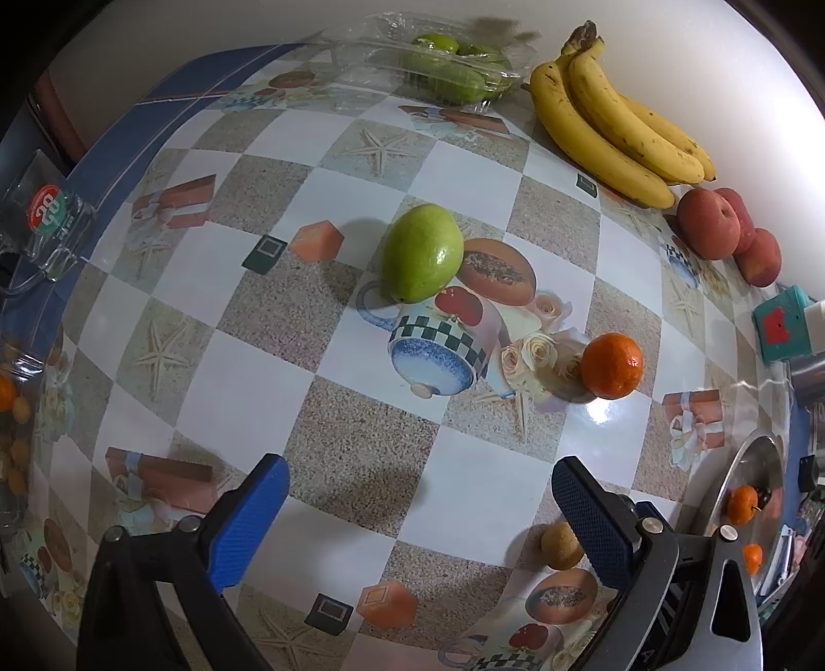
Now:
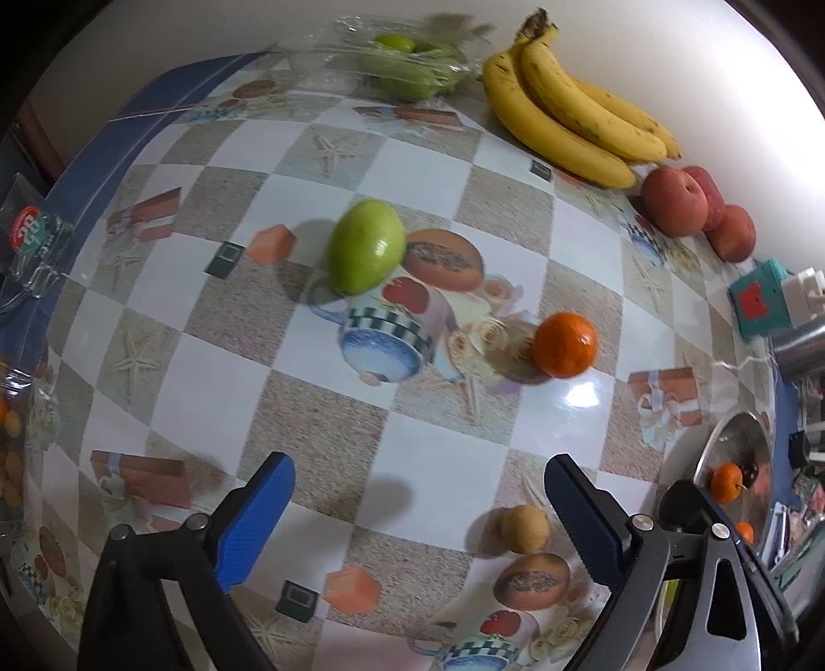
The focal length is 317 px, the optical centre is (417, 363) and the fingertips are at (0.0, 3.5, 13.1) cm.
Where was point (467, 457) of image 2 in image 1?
[514, 474]
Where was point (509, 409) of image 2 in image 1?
[555, 427]
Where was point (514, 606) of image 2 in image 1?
[543, 619]
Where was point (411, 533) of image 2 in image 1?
[452, 548]
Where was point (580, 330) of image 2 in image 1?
[630, 352]
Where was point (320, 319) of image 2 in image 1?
[370, 325]
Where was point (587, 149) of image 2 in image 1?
[631, 167]
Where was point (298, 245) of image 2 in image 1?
[345, 244]
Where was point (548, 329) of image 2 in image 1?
[598, 349]
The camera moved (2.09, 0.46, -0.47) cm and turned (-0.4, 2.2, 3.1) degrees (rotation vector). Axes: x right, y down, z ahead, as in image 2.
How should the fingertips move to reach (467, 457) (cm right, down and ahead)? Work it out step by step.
In image 1: (514, 474)
Lens distortion: too large to triangulate
Depth ≈ 15.8 cm
Right of the camera ≈ 2.6 cm
Down from the camera ≈ 4.9 cm
From the fingertips = (right, down, depth) - fingertips = (2.6, 4.9, 15.8) - (0.0, 3.5, 13.1) = (2.6, 1.4, 2.7) cm
Is that point where the fingertips would close? no
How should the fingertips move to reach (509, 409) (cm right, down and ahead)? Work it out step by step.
In image 1: (555, 427)
Lens distortion: too large to triangulate
Depth ≈ 16.7 cm
Right of the camera ≈ 5.0 cm
Down from the camera ≈ 2.5 cm
From the fingertips = (right, down, depth) - fingertips = (5.0, 2.5, 16.7) - (0.0, 3.5, 13.1) = (5.0, -1.0, 3.6) cm
Is that point where the fingertips would close? no
